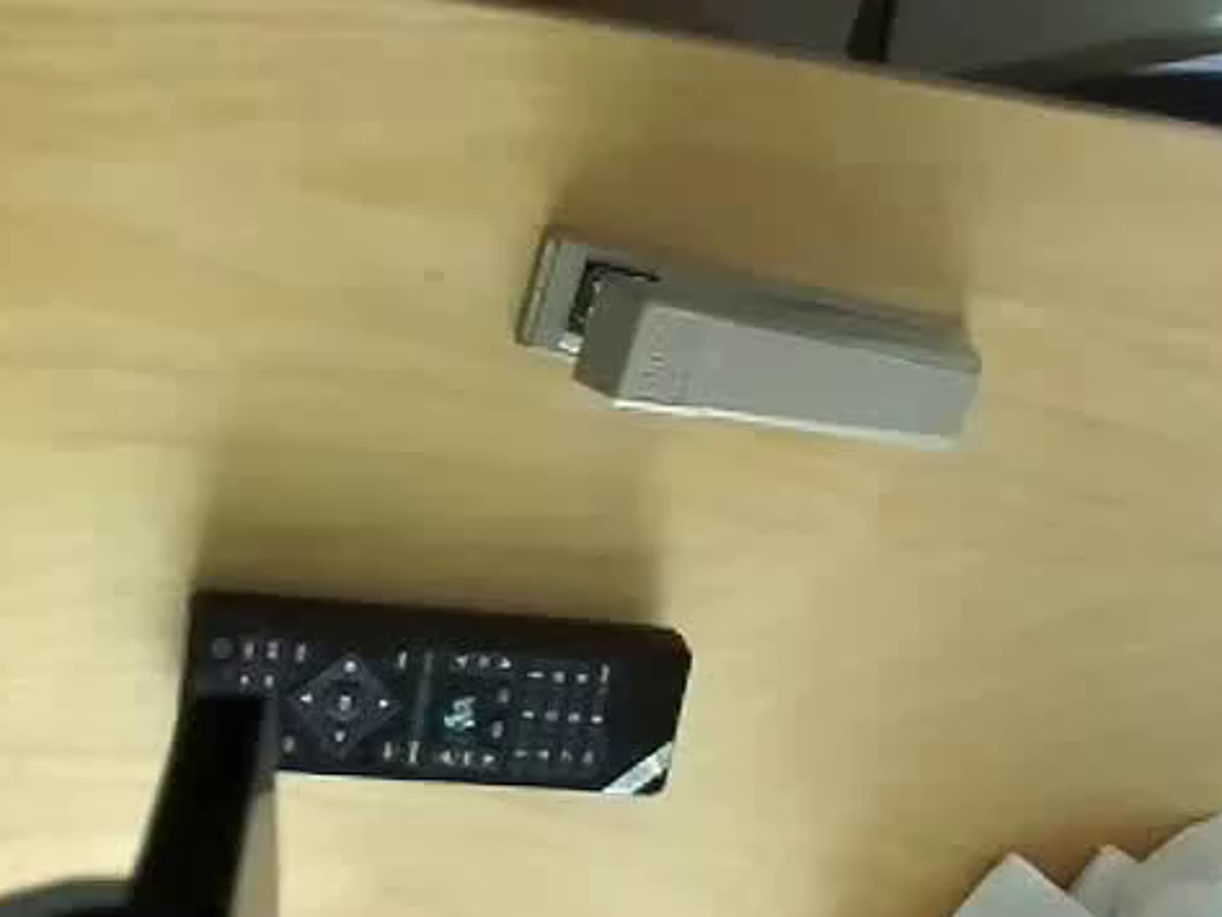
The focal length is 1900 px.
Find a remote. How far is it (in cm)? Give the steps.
Position in the image: (463, 698)
Edges: (186, 675), (677, 714)
Apparent span = √((677 - 186)² + (714 - 675)²) = 493 px
Real span ≈ 15.5 cm
Depth = focal length · real span / apparent span = 1900 · 15.5 / 493 = 59.7 cm
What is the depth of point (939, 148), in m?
0.576
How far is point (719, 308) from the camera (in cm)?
53.6
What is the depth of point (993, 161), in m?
0.581
